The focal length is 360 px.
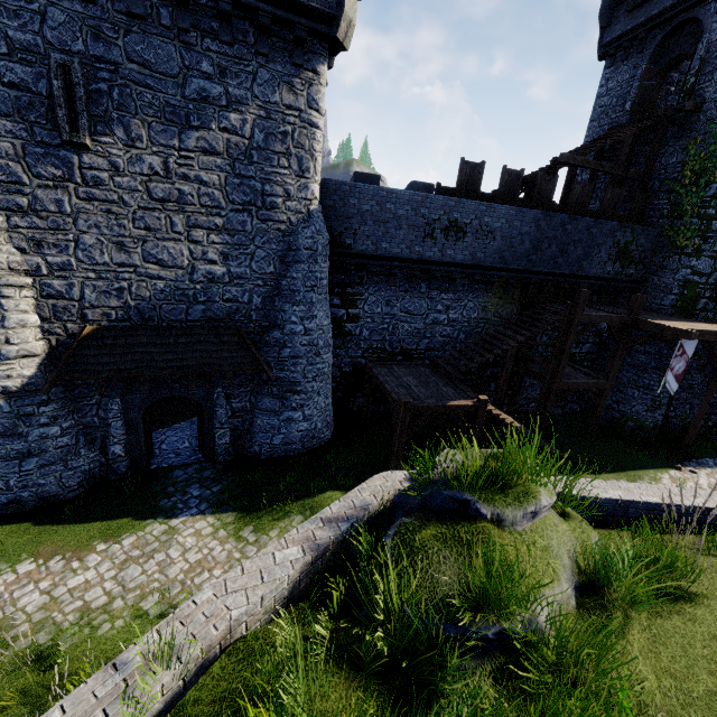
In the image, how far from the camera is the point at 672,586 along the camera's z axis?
454 centimetres

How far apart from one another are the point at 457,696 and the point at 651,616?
9.04ft

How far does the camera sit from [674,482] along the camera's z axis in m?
14.4

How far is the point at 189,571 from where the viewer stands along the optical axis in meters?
9.30

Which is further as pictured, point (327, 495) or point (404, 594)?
point (327, 495)

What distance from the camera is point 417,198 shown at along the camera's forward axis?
1445 cm

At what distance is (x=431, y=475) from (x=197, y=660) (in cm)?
335

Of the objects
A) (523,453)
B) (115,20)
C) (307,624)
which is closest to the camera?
(307,624)

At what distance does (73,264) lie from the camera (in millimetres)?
9953

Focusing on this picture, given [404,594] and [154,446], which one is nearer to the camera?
[404,594]

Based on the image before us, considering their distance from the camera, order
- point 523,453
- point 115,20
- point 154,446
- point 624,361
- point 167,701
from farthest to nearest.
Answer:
1. point 624,361
2. point 154,446
3. point 115,20
4. point 523,453
5. point 167,701

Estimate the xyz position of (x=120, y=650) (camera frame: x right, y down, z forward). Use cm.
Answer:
(-497, 609, 748)

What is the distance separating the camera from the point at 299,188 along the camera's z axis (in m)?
11.7

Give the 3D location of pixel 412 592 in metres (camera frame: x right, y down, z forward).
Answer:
(0.58, 2.48, 3.80)

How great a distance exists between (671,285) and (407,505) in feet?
66.3

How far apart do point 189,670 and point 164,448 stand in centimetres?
1226

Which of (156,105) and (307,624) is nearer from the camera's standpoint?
(307,624)

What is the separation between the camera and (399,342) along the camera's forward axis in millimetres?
17047

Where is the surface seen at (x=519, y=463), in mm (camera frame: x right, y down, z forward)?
(2160, 1407, 4816)

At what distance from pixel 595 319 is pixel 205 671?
16863 millimetres

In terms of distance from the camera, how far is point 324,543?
463cm

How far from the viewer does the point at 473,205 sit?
15.1 m

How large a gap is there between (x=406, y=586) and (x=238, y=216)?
11007 millimetres
